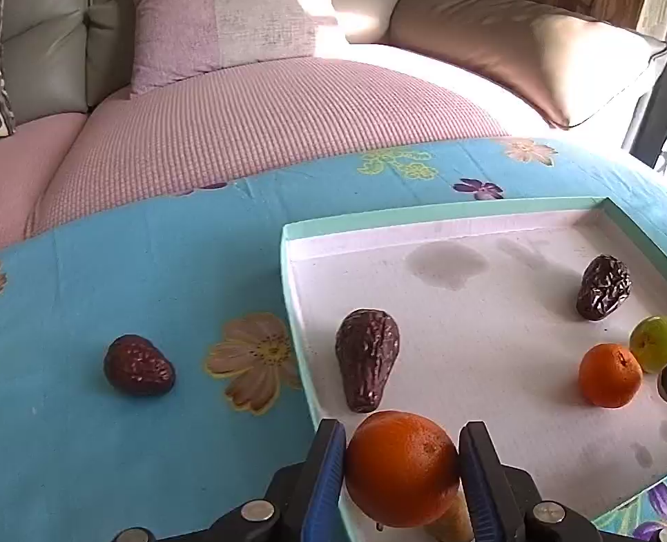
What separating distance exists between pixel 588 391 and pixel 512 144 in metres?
0.354

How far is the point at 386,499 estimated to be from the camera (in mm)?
100

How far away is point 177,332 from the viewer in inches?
10.26

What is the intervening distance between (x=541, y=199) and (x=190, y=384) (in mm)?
298

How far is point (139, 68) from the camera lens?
25.02 inches

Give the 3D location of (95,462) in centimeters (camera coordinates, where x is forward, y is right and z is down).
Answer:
(19.1, -13.7, 9.9)

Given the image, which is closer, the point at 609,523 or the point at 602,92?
the point at 609,523

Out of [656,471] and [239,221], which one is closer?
[656,471]

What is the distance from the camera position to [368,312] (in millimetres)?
224

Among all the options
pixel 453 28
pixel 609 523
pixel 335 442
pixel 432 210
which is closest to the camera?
pixel 335 442

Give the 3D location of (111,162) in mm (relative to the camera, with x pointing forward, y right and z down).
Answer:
(454, -272, -136)

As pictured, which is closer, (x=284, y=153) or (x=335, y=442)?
(x=335, y=442)

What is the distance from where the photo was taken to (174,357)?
246 millimetres

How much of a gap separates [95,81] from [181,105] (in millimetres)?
420

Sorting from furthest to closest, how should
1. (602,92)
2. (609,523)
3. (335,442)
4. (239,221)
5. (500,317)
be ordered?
(602,92) → (239,221) → (500,317) → (609,523) → (335,442)

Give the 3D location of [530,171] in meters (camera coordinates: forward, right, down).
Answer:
(0.413, 0.208, -0.112)

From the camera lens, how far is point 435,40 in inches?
30.96

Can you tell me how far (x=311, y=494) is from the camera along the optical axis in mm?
80

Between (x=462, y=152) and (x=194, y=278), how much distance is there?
310mm

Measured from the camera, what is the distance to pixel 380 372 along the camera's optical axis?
20.9 cm

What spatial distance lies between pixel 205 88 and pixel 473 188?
0.448 meters

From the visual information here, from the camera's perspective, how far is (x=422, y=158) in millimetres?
423

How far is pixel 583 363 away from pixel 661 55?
692 mm
